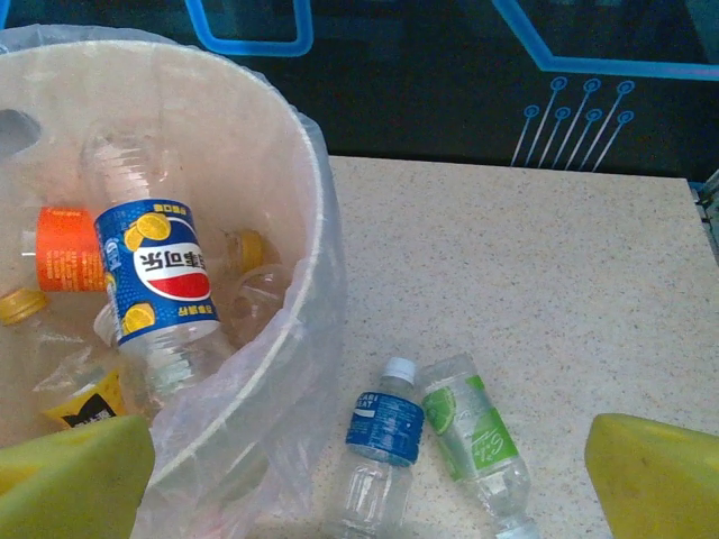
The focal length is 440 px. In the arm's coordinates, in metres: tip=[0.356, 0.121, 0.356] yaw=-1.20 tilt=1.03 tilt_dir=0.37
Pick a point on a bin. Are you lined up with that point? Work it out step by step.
Bin: at (238, 440)
Going straight down, the gripper lands at: (369, 522)
Gap right in the image ≈ -0.047 m
Gap up in the image ≈ 0.013 m
Image right, in the arm's axes = (cos(yaw), sin(yaw)) = (cos(-1.20), sin(-1.20)) = (0.362, -0.932)
Image up, in the arm's axes = (-sin(yaw), cos(yaw)) = (0.932, 0.362)
Move = gap right * image right + gap up * image up = -0.047 * (0.362, -0.932) + 0.013 * (0.932, 0.362) = (-0.005, 0.049) m
New position = tip + move = (0.356, 0.121) + (-0.005, 0.049) = (0.351, 0.170) m
Length of the move = sqrt((-0.005)^2 + 0.049^2) = 0.049 m
Lined up (within 0.02 m)? 0.049 >= 0.02, so no
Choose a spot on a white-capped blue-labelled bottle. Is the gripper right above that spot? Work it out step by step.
White-capped blue-labelled bottle: at (373, 480)
Going straight down, the gripper lands at: (369, 522)
Gap right in the image ≈ 0.003 m
Gap up in the image ≈ 0.029 m
Image right, in the arm's axes = (cos(yaw), sin(yaw)) = (cos(-1.20), sin(-1.20)) = (0.362, -0.932)
Image up, in the arm's axes = (-sin(yaw), cos(yaw)) = (0.932, 0.362)
Move = gap right * image right + gap up * image up = 0.003 * (0.362, -0.932) + 0.029 * (0.932, 0.362) = (0.028, 0.008) m
New position = tip + move = (0.356, 0.121) + (0.028, 0.008) = (0.384, 0.129) m
Length of the move = sqrt(0.028^2 + 0.008^2) = 0.029 m
Lined up (within 0.02 m)? 0.029 >= 0.02, so no
